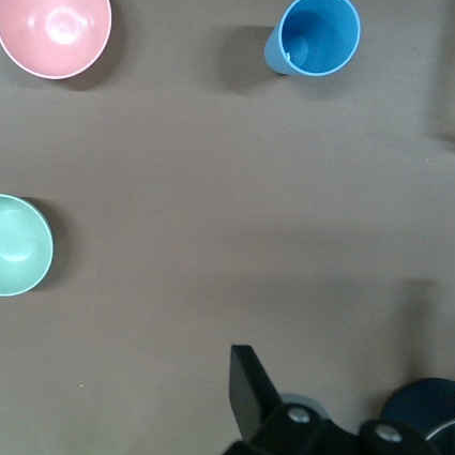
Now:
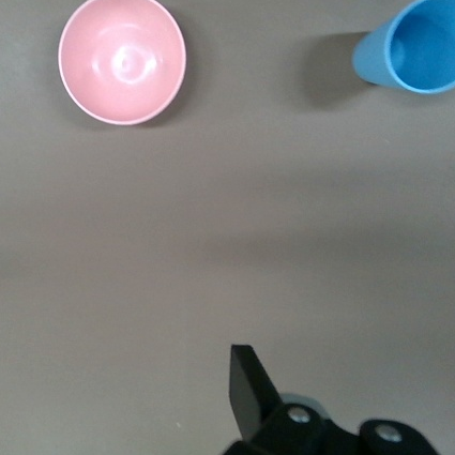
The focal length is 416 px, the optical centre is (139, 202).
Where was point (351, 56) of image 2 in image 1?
[263, 47]
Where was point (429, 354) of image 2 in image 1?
[315, 331]
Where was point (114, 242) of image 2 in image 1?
[34, 197]
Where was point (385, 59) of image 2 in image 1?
[279, 42]
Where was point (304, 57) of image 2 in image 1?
[222, 42]
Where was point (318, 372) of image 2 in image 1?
[215, 341]
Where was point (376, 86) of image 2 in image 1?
[281, 75]
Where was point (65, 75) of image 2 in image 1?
[0, 26]
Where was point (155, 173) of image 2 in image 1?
[79, 134]
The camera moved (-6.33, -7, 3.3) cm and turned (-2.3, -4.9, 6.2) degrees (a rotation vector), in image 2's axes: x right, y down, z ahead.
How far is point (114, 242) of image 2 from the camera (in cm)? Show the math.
Same point in image 1: (34, 197)
Lens distortion: small
Corrected for the turn = (34, 197) rotated by (2.3, 4.9, -6.2) degrees = (70, 190)
Shift in y = 190 - 242 = -52 px
Pixels from centre = 190 - 202 = -12 px
Depth = (focal length * move down - pixels from centre * move ahead) / shift = (416 * (-7) - (-12) * 3.3) / (-52) = (-2912 - (-39.6)) / (-52) = -2872.4 / (-52) = 55.2 cm
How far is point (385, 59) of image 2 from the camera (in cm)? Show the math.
Same point in image 1: (279, 42)
Lens distortion: small
Corrected for the turn = (279, 42) rotated by (2.3, 4.9, -6.2) degrees = (302, 0)
Shift in x = 302 - 385 = -83 px
Pixels from centre = 302 - 139 = 163 px
Depth = (focal length * move right - pixels from centre * move ahead) / shift = (416 * (-6.33) - 163 * 3.3) / (-83) = (-2633.28 - 537.9) / (-83) = -3171.18 / (-83) = 38.2 cm
